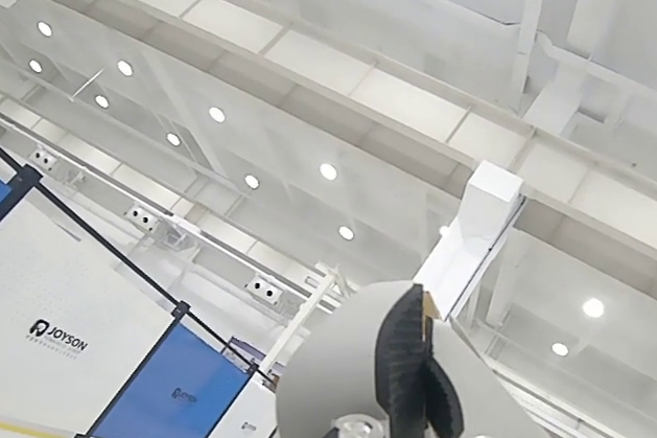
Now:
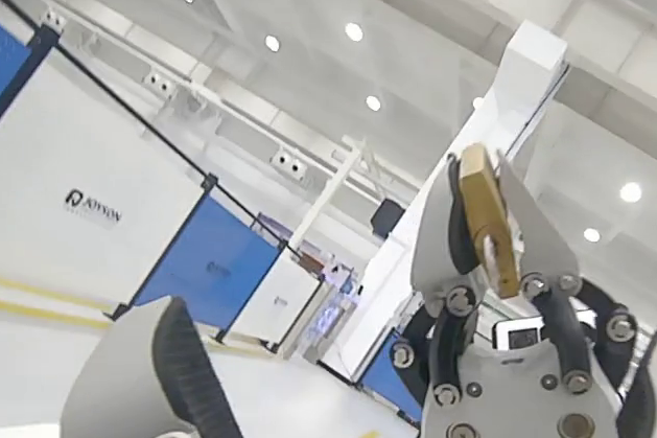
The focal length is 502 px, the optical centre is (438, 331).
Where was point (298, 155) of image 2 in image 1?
[273, 281]
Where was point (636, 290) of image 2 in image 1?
[609, 400]
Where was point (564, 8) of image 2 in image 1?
[517, 150]
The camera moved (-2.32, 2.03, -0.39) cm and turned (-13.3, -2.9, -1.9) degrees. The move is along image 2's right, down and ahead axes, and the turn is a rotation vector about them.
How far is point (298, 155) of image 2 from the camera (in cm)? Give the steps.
In image 1: (273, 281)
Lens distortion: small
With the camera's turn undone = (273, 281) rotated by (13.3, 2.9, 1.9) degrees = (297, 155)
Shift in x = 297 - 298 = -1 px, too small to triangulate
Depth ≈ 726.4 cm
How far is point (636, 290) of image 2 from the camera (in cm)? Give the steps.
In image 1: (609, 400)
Lens distortion: small
With the camera's turn undone = (609, 400) rotated by (13.3, 2.9, 1.9) degrees = (636, 289)
Shift in y = 289 - 290 = -1 px, too small to triangulate
Depth ≈ 724.7 cm
